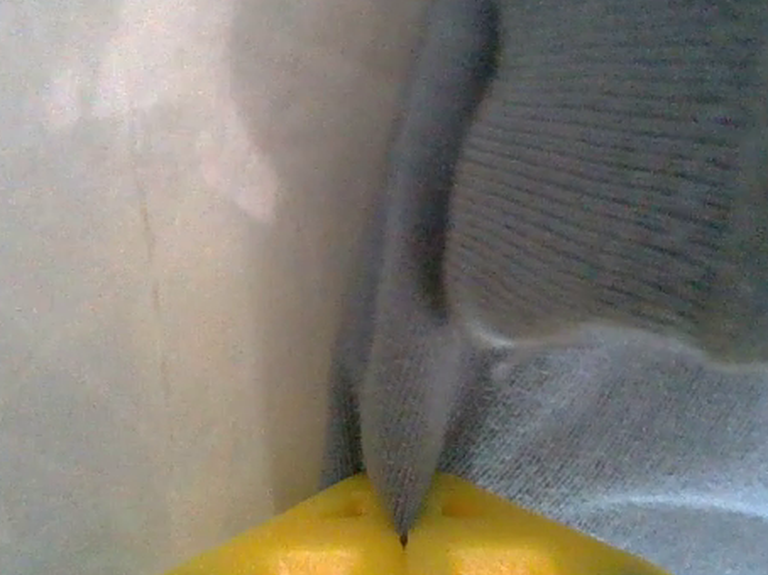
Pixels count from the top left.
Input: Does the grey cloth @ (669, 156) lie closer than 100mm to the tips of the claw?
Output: Yes
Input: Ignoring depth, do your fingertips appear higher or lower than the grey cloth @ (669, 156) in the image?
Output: Lower
